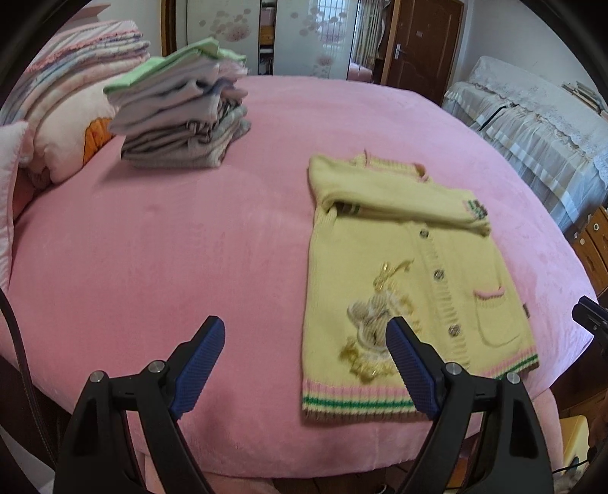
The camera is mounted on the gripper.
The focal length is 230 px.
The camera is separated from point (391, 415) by 15.6 cm.
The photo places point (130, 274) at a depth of 21.9 cm.
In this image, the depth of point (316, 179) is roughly 33.4 cm.
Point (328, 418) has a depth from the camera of 15.2 cm.
